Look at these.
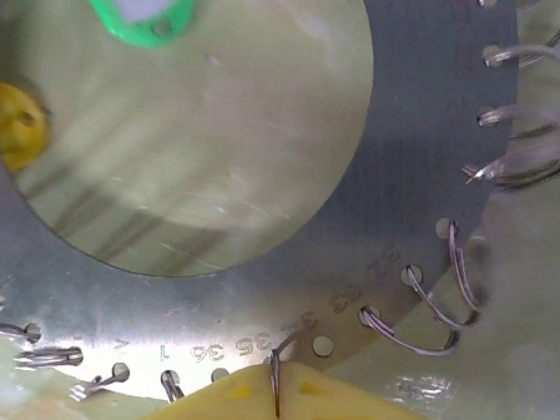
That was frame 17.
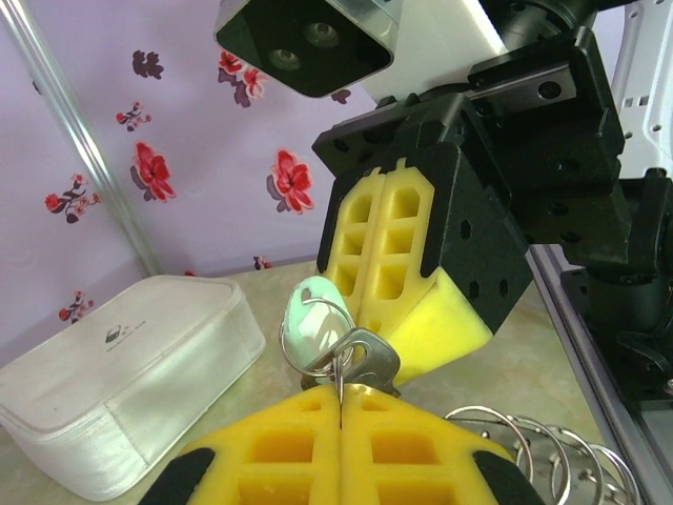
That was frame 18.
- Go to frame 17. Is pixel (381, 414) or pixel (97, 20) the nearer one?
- pixel (381, 414)
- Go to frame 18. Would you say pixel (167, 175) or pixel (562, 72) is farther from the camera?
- pixel (167, 175)
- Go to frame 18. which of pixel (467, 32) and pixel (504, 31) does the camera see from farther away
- pixel (504, 31)
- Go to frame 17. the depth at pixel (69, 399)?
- around 13 centimetres
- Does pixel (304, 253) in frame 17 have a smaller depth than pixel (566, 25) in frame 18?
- yes
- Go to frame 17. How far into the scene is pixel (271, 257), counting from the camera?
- around 11 centimetres
